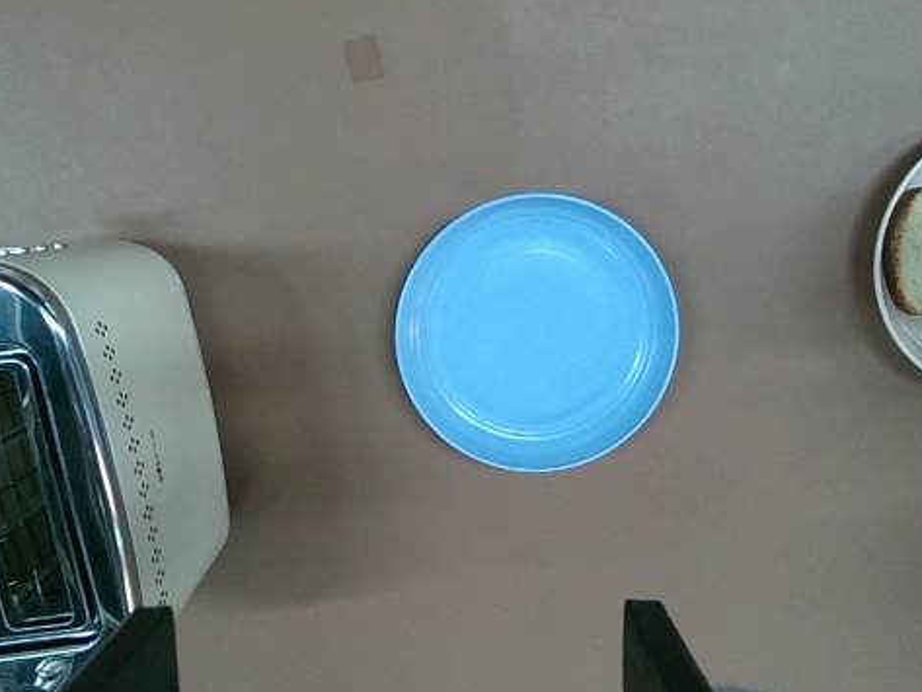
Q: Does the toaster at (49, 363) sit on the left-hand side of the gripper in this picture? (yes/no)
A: yes
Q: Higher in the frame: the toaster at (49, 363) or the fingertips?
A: The toaster at (49, 363) is higher in the frame.
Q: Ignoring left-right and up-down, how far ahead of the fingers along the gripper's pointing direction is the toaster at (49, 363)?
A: Estimated 210 mm.
